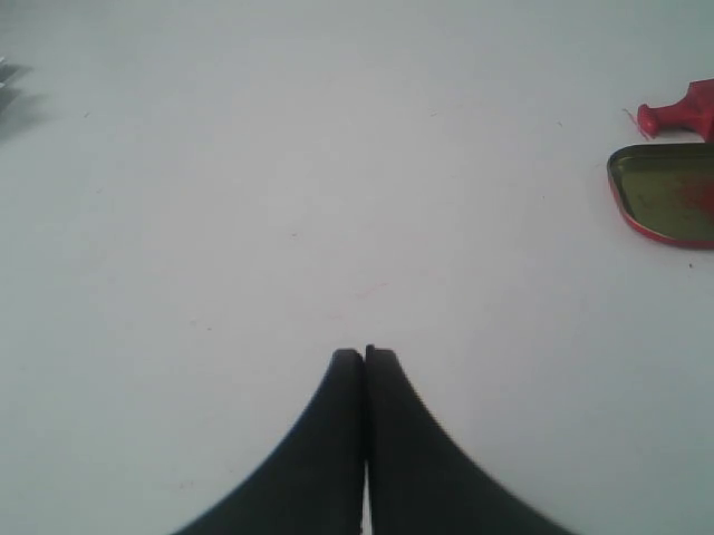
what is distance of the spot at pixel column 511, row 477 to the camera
8.6 in

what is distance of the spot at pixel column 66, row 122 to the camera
17.4 in

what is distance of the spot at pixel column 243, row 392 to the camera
10.0 in

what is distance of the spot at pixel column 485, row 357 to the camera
10.2 in

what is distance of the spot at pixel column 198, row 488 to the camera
8.9 in

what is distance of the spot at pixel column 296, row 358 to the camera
10.5 in

